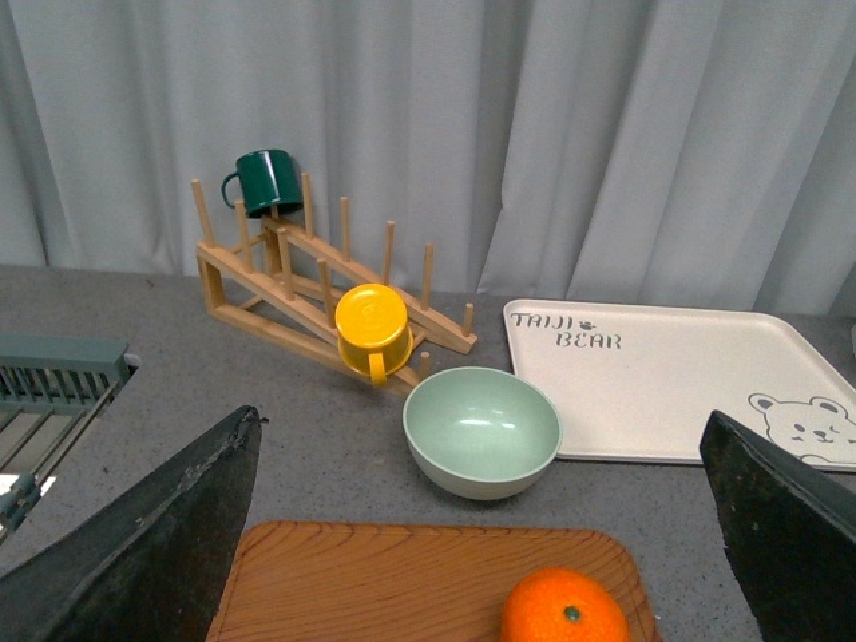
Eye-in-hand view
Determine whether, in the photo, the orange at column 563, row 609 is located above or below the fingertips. below
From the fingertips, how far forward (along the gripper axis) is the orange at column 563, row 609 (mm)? 103 millimeters
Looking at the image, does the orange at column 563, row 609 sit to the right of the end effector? yep
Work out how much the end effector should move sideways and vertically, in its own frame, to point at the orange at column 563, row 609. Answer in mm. 68 millimeters right / 222 millimeters down
